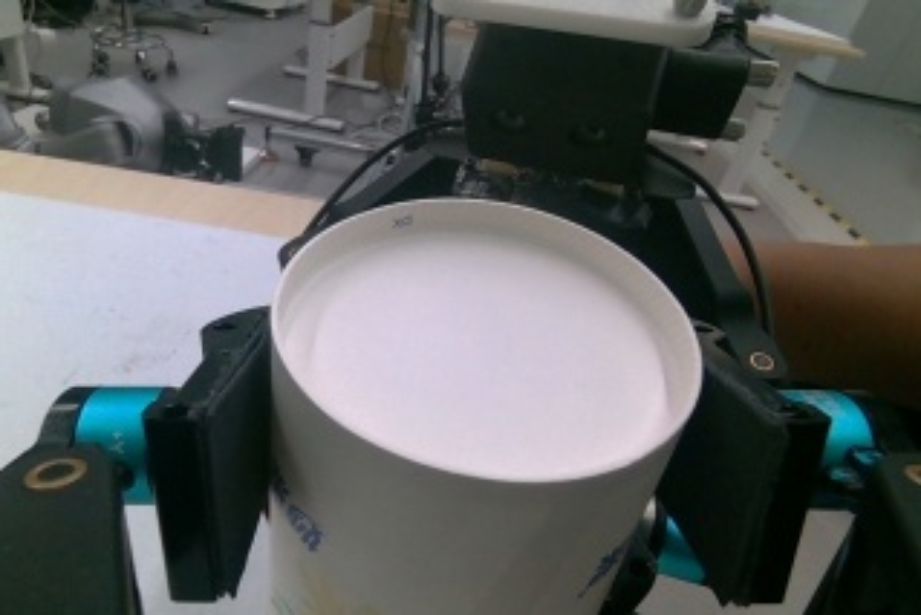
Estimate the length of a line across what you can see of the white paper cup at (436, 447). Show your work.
Real size ≈ 4.9 cm
Edges: (278, 443), (667, 453)
Size in pixels = sqrt((667 - 278)^2 + (453 - 443)^2) = 389 px
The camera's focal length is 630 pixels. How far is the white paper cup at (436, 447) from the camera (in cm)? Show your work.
Distance = focal length * real size / size in pixels = 630 * 4.9 / 389 = 7.9 cm
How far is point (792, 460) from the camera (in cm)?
7.3
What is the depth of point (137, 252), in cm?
40.6
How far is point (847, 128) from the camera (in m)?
4.130
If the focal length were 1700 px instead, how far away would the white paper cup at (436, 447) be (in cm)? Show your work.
Distance = focal length * real size / size in pixels = 1700 * 4.9 / 389 = 21.4 cm
